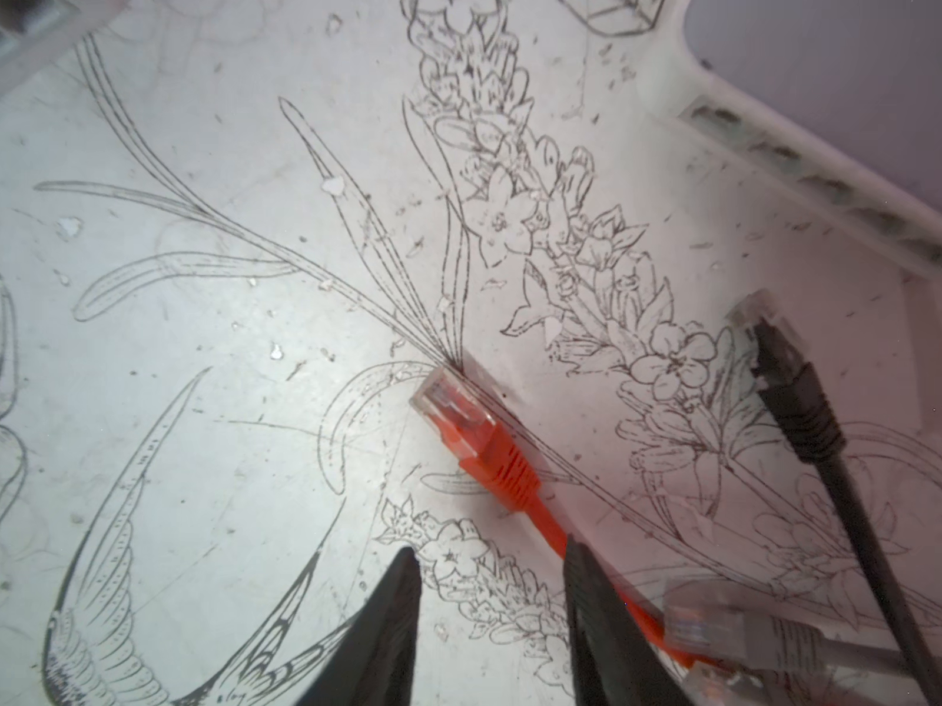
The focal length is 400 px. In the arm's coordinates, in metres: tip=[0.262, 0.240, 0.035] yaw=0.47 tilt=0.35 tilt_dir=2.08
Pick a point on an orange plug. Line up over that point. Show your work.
Orange plug: at (467, 428)
Spot straight below the gripper: (487, 511)
Error right in the picture ≈ -0.005 m
Error up in the picture ≈ 0.028 m
Picture right, in the arm's axes = (cos(yaw), sin(yaw)) = (cos(0.47), sin(0.47)) = (0.892, 0.453)
Picture up, in the arm's axes = (-sin(yaw), cos(yaw)) = (-0.453, 0.892)
Move = error right × picture right + error up × picture up = -0.005 × (0.892, 0.453) + 0.028 × (-0.453, 0.892) = (-0.017, 0.023) m
New position = tip + move = (0.262, 0.240) + (-0.017, 0.023) = (0.245, 0.263) m
Distance to move = √((-0.017)² + 0.023²) = 0.029 m
Already lined up (within 0.02 m)? 0.029 ≥ 0.02, so no
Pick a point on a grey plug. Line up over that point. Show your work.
Grey plug: at (706, 624)
Spot straight below the gripper: (487, 511)
Error right in the picture ≈ 0.066 m
Error up in the picture ≈ -0.031 m
Picture right, in the arm's axes = (cos(yaw), sin(yaw)) = (cos(0.47), sin(0.47)) = (0.892, 0.453)
Picture up, in the arm's axes = (-sin(yaw), cos(yaw)) = (-0.453, 0.892)
Move = error right × picture right + error up × picture up = 0.066 × (0.892, 0.453) + (-0.031) × (-0.453, 0.892) = (0.073, 0.002) m
New position = tip + move = (0.262, 0.240) + (0.073, 0.002) = (0.335, 0.242) m
Distance to move = √(0.073² + 0.002²) = 0.073 m
Already lined up (within 0.02 m)? 0.073 ≥ 0.02, so no
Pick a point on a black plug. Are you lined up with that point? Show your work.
Black plug: at (785, 378)
Spot straight below the gripper: (487, 511)
Error right in the picture ≈ 0.076 m
Error up in the picture ≈ 0.041 m
Picture right, in the arm's axes = (cos(yaw), sin(yaw)) = (cos(0.47), sin(0.47)) = (0.892, 0.453)
Picture up, in the arm's axes = (-sin(yaw), cos(yaw)) = (-0.453, 0.892)
Move = error right × picture right + error up × picture up = 0.076 × (0.892, 0.453) + 0.041 × (-0.453, 0.892) = (0.049, 0.071) m
New position = tip + move = (0.262, 0.240) + (0.049, 0.071) = (0.311, 0.311) m
Distance to move = √(0.049² + 0.071²) = 0.086 m
Lined up (within 0.02 m)? 0.086 ≥ 0.02, so no
